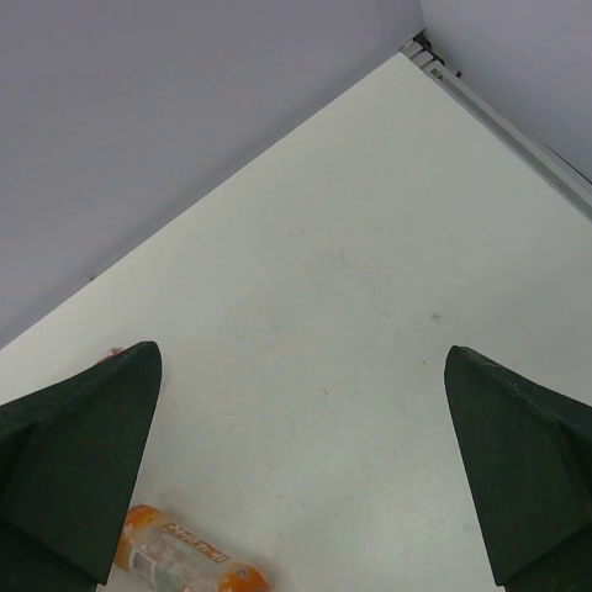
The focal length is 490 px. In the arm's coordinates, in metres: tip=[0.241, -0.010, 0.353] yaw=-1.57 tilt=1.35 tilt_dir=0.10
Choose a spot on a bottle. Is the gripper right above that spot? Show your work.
Bottle: at (159, 549)
Spot straight below the gripper: (472, 471)
Gap right in the picture ≈ -0.301 m
Gap up in the picture ≈ -0.066 m
Picture right, in the arm's axes = (cos(yaw), sin(yaw)) = (cos(-1.57), sin(-1.57)) = (0.001, -1.000)
Picture up, in the arm's axes = (-sin(yaw), cos(yaw)) = (1.000, 0.001)
Move = gap right · picture right + gap up · picture up = -0.301 · (0.001, -1.000) + (-0.066) · (1.000, 0.001) = (-0.066, 0.301) m
Goal = tip + move = (0.241, -0.010) + (-0.066, 0.301) = (0.175, 0.291) m
Distance to move = √((-0.066)² + 0.301²) = 0.308 m
Lined up (within 0.02 m)? 0.308 ≥ 0.02, so no
